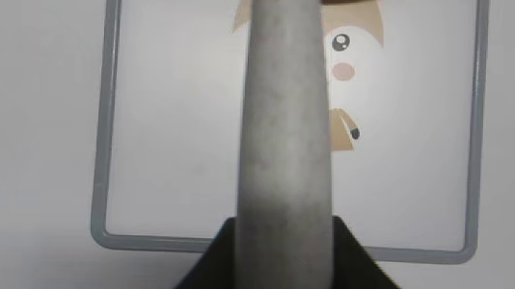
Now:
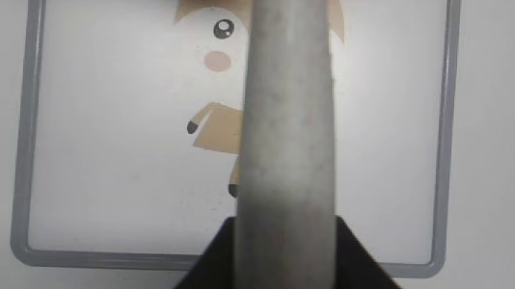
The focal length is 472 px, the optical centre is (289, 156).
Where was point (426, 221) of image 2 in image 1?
[460, 208]
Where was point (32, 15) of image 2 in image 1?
[108, 26]
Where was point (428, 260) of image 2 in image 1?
[461, 248]
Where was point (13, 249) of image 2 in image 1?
[93, 233]
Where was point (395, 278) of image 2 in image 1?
[432, 261]
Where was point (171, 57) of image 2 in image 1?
[229, 61]
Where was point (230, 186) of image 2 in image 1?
hidden
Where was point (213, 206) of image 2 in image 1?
hidden
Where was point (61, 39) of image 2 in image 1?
[133, 47]
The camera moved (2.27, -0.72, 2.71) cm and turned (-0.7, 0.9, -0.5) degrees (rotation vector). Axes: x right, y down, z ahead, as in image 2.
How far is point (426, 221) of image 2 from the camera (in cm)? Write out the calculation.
Match in image 1: (460, 208)
Lens distortion: small
With the camera's turn undone = (460, 208) rotated by (0.7, -0.9, 0.5) degrees = (451, 203)
Shift in x = 451 - 426 = 25 px
Pixels from centre = 451 - 289 = 162 px
Depth = (focal length * move right - pixels from centre * move ahead) / shift = (472 * 2.27 - 162 * 2.71) / 25 = (1071.44 - 439.02) / 25 = 632.42 / 25 = 25.3 cm
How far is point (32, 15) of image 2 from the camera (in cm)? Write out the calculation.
Match in image 1: (108, 26)
Lens distortion: small
With the camera's turn undone = (108, 26) rotated by (0.7, -0.9, 0.5) degrees = (100, 17)
Shift in x = 100 - 32 = 68 px
Pixels from centre = 100 - 289 = -189 px
Depth = (focal length * move right - pixels from centre * move ahead) / shift = (472 * 2.27 - (-189) * 2.71) / 68 = (1071.44 - (-512.19)) / 68 = 1583.63 / 68 = 23.3 cm
